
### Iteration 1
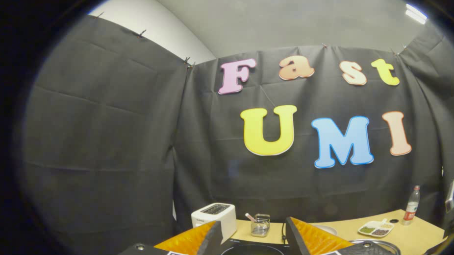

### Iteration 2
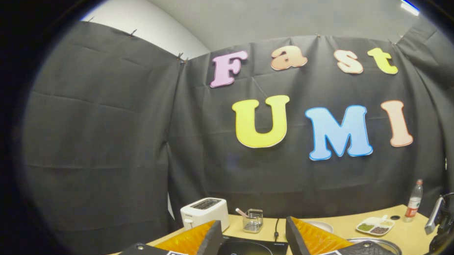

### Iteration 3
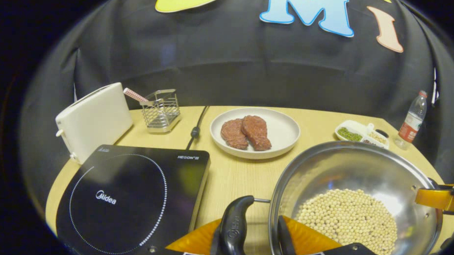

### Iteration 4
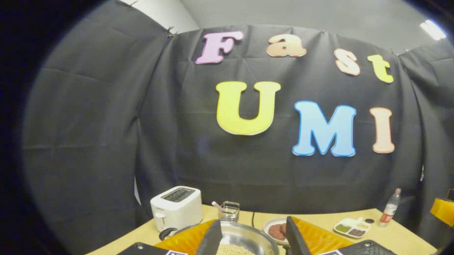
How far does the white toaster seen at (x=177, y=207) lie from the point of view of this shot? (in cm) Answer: About 45.7cm.
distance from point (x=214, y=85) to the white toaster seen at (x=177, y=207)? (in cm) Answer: About 73.4cm.
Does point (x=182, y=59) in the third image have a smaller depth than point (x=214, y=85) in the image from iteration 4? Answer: Yep.
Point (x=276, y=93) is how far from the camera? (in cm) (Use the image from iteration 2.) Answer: About 90.4cm.
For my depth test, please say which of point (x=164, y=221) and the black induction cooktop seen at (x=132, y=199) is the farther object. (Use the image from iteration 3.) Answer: The black induction cooktop seen at (x=132, y=199).
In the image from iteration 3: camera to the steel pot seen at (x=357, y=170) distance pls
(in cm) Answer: About 18.3cm.
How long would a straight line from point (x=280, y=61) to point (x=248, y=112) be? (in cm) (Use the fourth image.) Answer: About 40.4cm.
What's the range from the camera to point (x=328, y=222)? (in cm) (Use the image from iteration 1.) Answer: About 56.6cm.
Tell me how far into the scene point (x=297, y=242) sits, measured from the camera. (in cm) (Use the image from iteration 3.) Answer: About 7.2cm.
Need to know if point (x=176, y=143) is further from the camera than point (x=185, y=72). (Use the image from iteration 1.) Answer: Nope.
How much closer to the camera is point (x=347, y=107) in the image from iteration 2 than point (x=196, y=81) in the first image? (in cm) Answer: 68.9cm.
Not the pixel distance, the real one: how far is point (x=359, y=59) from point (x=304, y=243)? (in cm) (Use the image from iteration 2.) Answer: About 120.6cm.
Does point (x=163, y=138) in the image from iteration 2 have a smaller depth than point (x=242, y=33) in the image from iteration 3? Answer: Nope.
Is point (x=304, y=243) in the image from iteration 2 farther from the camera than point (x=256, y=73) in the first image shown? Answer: Nope.
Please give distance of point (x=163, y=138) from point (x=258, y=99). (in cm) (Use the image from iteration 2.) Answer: About 75.1cm.
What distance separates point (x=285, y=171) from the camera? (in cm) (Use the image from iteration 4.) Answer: About 72.8cm.
